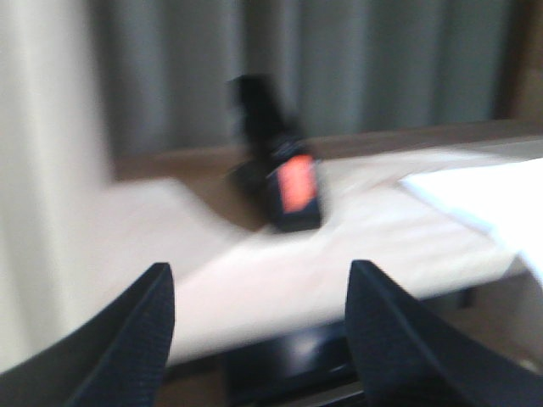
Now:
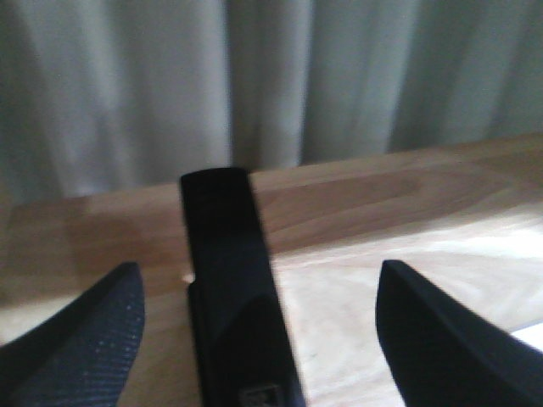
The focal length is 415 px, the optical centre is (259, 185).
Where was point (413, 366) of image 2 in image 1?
on the gripper
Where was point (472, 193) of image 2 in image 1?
[407, 138]
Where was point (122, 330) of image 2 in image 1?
on the gripper
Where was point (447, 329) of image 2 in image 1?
on the gripper
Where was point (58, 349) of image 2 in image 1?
on the gripper
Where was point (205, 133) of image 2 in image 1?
[228, 130]
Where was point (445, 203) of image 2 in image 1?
[390, 141]
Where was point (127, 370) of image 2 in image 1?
on the gripper
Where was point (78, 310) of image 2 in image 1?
on the gripper
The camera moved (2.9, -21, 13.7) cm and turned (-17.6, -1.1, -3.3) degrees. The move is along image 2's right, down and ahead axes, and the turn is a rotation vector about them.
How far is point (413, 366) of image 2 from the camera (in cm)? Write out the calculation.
In image 1: it moves with the camera, so can't triangulate
Estimated depth ≈ 10.6 cm
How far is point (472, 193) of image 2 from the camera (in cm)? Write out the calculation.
In image 1: (407, 138)
Lens distortion: small
With the camera's turn undone = (407, 138) rotated by (17.6, 1.1, 3.3) degrees = (436, 9)
Shift in y = 9 − 193 = -184 px
Pixels from centre = 9 − 185 = -176 px
Depth = (focal length × move down − pixels from centre × move ahead) ÷ shift = (415 × (-21) − (-176) × 13.7) ÷ (-184) = (-8715 − (-2411.2)) ÷ (-184) = -6303.8 ÷ (-184) = 34.3 cm
